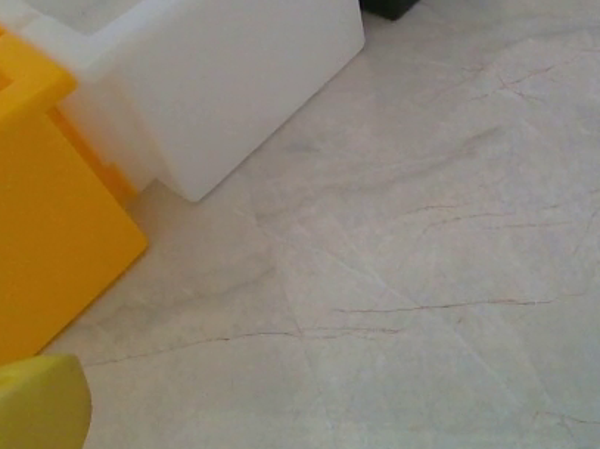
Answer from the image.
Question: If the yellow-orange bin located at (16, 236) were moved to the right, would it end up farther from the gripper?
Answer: No

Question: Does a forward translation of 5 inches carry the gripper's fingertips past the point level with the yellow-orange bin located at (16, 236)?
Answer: Yes

